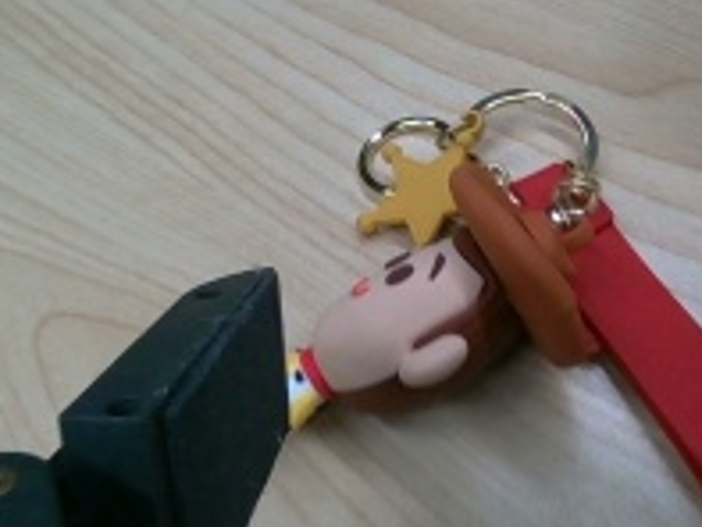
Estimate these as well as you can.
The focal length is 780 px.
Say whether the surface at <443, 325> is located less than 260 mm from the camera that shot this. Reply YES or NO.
YES
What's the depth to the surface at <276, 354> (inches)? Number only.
3.8
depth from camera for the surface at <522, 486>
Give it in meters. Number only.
0.126
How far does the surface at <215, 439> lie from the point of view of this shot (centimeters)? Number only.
7.7
